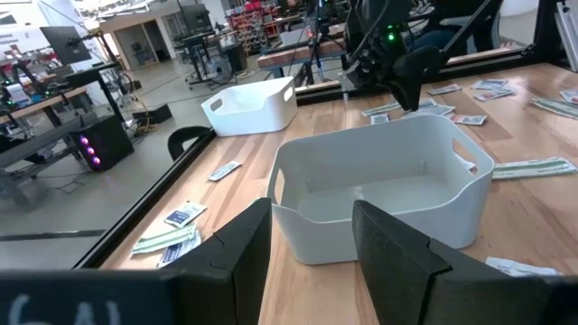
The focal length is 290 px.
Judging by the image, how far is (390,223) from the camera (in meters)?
0.084

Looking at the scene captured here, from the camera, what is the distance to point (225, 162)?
564 millimetres

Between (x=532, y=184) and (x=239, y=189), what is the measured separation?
37.8 cm

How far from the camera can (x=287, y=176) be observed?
0.367 m

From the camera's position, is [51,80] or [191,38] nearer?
[51,80]

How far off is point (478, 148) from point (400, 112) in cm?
33.9

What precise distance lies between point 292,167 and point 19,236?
2.907m

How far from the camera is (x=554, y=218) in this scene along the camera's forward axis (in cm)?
27.3

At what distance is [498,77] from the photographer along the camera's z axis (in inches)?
23.63

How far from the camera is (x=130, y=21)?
407.7 cm

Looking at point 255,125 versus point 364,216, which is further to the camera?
point 255,125

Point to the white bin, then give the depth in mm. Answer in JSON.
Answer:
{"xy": [379, 189], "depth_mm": 372}

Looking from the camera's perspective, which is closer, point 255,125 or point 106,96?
point 255,125

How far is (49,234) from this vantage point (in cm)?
218.2

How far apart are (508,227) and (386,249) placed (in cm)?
27.0

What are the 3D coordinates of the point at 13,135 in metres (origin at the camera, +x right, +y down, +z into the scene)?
(-2.469, -0.262, 2.576)

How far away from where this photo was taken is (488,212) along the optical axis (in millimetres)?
298

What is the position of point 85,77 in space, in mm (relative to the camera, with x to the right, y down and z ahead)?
(-1850, -791, 2597)
